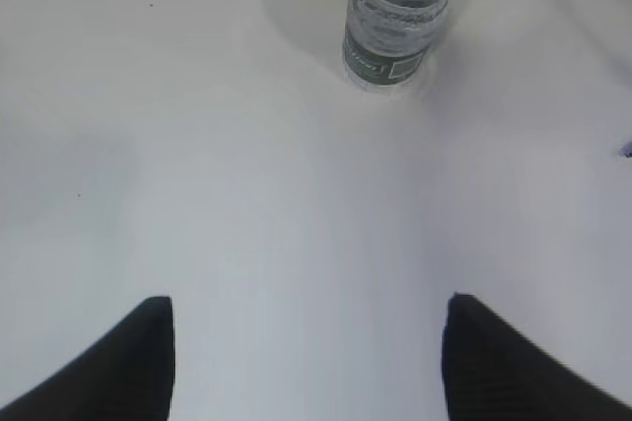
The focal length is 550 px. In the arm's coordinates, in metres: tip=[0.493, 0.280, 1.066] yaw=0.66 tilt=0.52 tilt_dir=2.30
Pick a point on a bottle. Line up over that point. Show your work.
Bottle: pixel (398, 7)
Going straight down, the gripper lands at: (317, 293)
Error right in the image ≈ 0.044 m
Error up in the image ≈ 0.161 m
Image right, in the arm's axes = (cos(yaw), sin(yaw)) = (cos(0.66), sin(0.66)) = (0.790, 0.613)
Image up, in the arm's axes = (-sin(yaw), cos(yaw)) = (-0.613, 0.790)
Move = error right × image right + error up × image up = 0.044 × (0.790, 0.613) + 0.161 × (-0.613, 0.790) = (-0.064, 0.154) m
New position = tip + move = (0.493, 0.280) + (-0.064, 0.154) = (0.429, 0.434) m
Length of the move = √((-0.064)² + 0.154²) = 0.167 m
Lined up already (within 0.02 m)? 0.167 ≥ 0.02, so no
